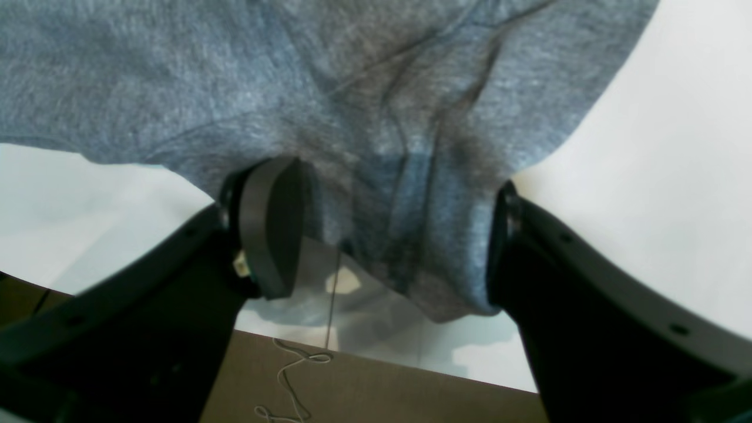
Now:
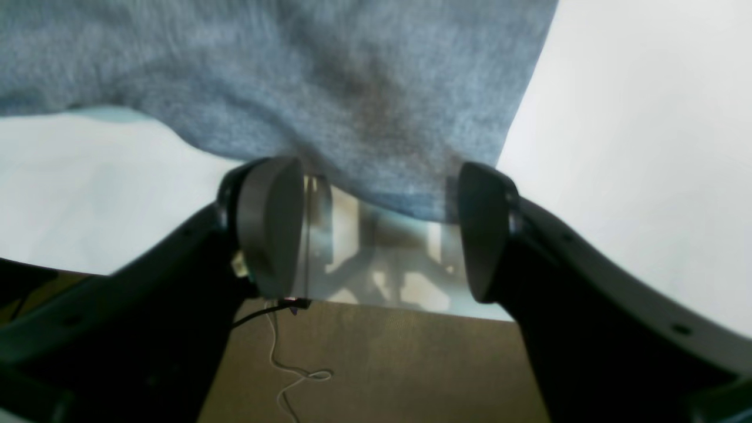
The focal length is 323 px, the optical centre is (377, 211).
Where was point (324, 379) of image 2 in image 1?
[323, 361]
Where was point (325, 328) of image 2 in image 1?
hidden
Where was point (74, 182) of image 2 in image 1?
[106, 221]
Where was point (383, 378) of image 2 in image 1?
[381, 366]
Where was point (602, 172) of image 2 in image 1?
[639, 264]
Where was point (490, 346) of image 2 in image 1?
hidden
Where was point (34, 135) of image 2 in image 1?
[68, 174]
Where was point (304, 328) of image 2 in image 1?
hidden
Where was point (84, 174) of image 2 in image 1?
[116, 215]
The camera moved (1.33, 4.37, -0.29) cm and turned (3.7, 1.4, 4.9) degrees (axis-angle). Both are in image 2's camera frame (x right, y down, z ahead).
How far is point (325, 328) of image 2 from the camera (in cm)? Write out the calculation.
In image 1: hidden, so can't triangulate
Depth by eye ≈ 103.2 cm
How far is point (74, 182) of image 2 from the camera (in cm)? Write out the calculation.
In image 1: (106, 221)
Lens distortion: small
Corrected for the turn = (106, 221) rotated by (-3.7, -1.4, -4.9) degrees = (93, 267)
Disparity in y = 267 - 182 = 85 px
Pixels from centre = 267 - 211 = 56 px
Depth = (focal length * move down - pixels from centre * move ahead) / disparity = (323 * 4.37 - 56 * (-0.29)) / 85 = (1411.51 - (-16.24)) / 85 = 1427.75 / 85 = 16.8 cm
